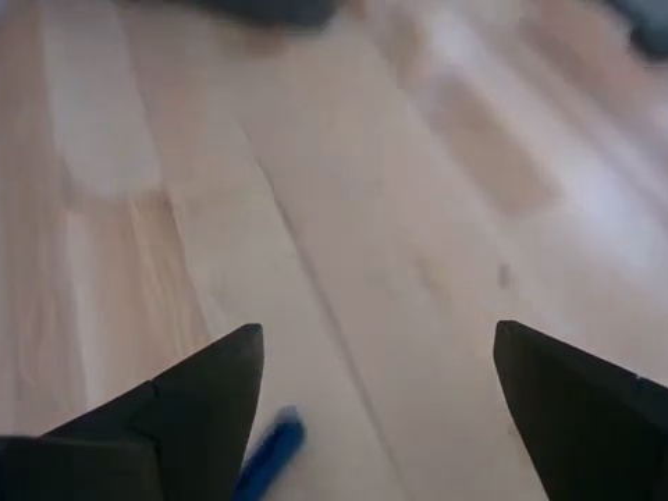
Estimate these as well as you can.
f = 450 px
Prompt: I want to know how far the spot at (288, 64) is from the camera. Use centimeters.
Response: ~27.6 cm

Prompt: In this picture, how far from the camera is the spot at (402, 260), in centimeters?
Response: ~19.8 cm

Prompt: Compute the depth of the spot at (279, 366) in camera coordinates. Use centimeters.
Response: ~16.8 cm

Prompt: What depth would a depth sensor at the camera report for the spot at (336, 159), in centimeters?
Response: ~23.1 cm

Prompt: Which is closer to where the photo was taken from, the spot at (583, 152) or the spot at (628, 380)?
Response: the spot at (628, 380)

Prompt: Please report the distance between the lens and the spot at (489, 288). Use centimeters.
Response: ~19.2 cm

